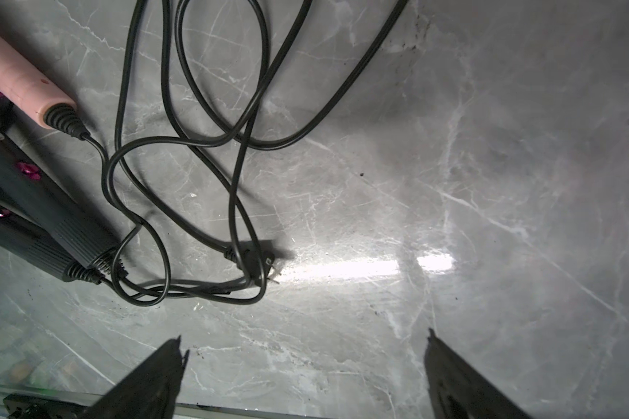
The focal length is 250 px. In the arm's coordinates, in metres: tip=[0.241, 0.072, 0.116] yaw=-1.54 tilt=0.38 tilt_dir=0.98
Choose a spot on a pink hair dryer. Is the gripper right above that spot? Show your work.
Pink hair dryer: pixel (14, 78)
Spot straight below the gripper: (339, 247)
Gap right in the image ≈ -0.289 m
Gap up in the image ≈ 0.124 m
Image right, in the arm's axes = (cos(yaw), sin(yaw)) = (cos(-1.54), sin(-1.54)) = (0.031, -1.000)
Image up, in the arm's axes = (-sin(yaw), cos(yaw)) = (1.000, 0.031)
Move = gap right × image right + gap up × image up = -0.289 × (0.031, -1.000) + 0.124 × (1.000, 0.031) = (0.115, 0.293) m
New position = tip + move = (0.241, 0.072) + (0.115, 0.293) = (0.356, 0.365) m
Length of the move = √(0.115² + 0.293²) = 0.315 m
Lined up (within 0.02 m)? 0.315 ≥ 0.02, so no
